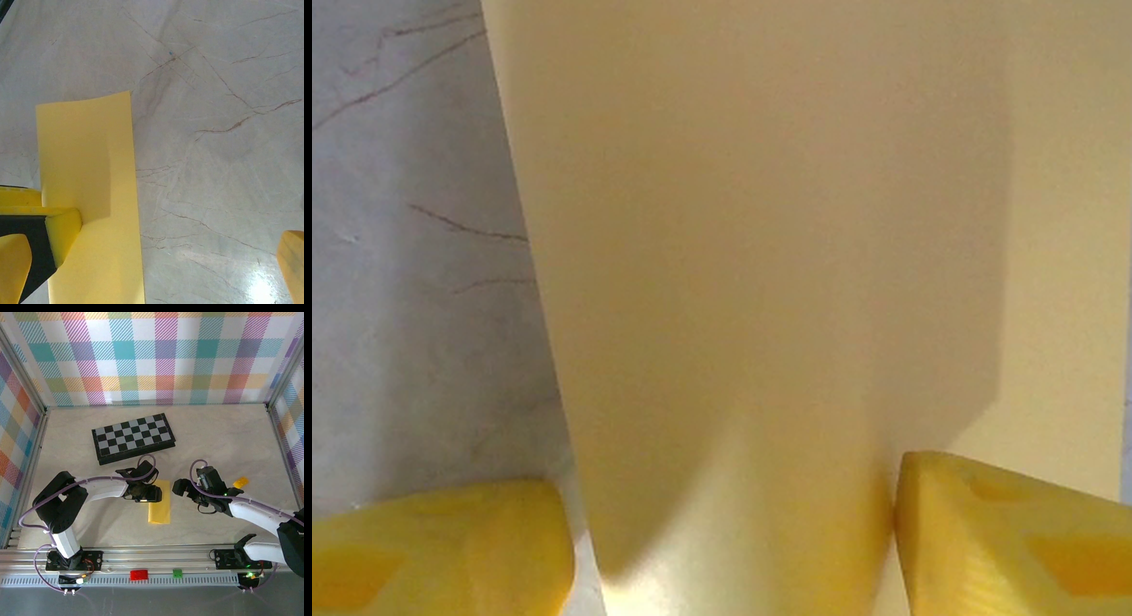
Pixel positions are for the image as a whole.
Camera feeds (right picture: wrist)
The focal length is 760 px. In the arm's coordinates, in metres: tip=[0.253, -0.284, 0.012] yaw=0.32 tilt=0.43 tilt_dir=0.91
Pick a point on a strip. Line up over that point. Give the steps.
Strip: at (812, 128)
Spot straight below the gripper: (712, 494)
Offset right in the image ≈ 0.012 m
Offset up in the image ≈ 0.045 m
Image right, in the arm's axes = (cos(yaw), sin(yaw)) = (cos(0.32), sin(0.32)) = (0.949, 0.315)
Image up, in the arm's axes = (-sin(yaw), cos(yaw)) = (-0.315, 0.949)
Move = offset right · image right + offset up · image up = 0.012 · (0.949, 0.315) + 0.045 · (-0.315, 0.949) = (-0.003, 0.046) m
Target = tip + move = (0.253, -0.284) + (-0.003, 0.046) = (0.250, -0.238) m
Length of the move = √((-0.003)² + 0.046²) = 0.046 m
Lined up before moving (within 0.02 m)? 0.046 ≥ 0.02, so no
